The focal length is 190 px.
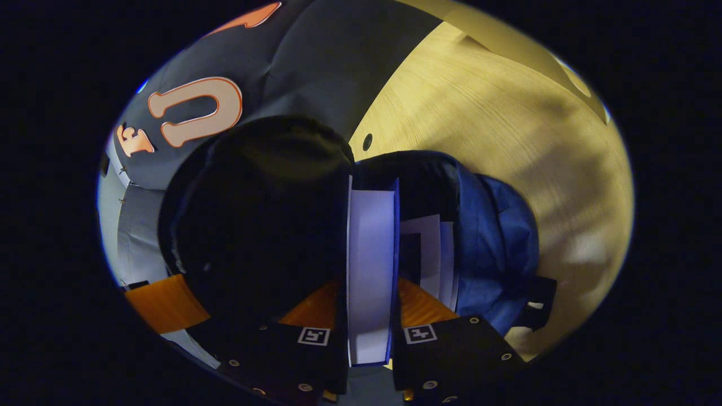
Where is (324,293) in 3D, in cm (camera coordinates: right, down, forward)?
(-2.5, 6.4, 10.4)

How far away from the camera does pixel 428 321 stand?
0.07 metres

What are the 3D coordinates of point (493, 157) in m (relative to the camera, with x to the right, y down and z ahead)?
(0.162, -0.070, 0.172)

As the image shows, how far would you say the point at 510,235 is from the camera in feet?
0.41

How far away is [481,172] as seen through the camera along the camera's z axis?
0.19 meters

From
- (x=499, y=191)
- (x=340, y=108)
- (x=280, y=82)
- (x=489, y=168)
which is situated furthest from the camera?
(x=340, y=108)

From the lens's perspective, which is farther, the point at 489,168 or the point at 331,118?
the point at 331,118

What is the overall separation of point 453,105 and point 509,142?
13.0cm

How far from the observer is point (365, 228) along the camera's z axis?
0.12 meters

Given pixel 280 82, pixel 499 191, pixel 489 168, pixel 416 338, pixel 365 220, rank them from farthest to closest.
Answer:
1. pixel 280 82
2. pixel 489 168
3. pixel 499 191
4. pixel 365 220
5. pixel 416 338

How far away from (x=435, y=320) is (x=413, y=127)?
1.190ft

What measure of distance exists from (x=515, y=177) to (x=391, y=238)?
166 millimetres

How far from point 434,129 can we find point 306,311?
0.33 metres

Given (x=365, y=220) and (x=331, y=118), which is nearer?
(x=365, y=220)

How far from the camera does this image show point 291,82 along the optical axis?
34.9cm

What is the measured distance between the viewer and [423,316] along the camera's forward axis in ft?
0.24

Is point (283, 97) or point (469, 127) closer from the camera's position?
point (469, 127)

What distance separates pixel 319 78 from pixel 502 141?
18.50 inches

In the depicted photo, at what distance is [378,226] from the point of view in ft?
0.38

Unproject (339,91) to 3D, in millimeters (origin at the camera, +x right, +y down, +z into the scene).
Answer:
(-67, -389, 430)

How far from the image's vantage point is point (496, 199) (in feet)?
0.48

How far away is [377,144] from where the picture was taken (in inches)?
18.15

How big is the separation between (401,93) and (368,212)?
421 mm
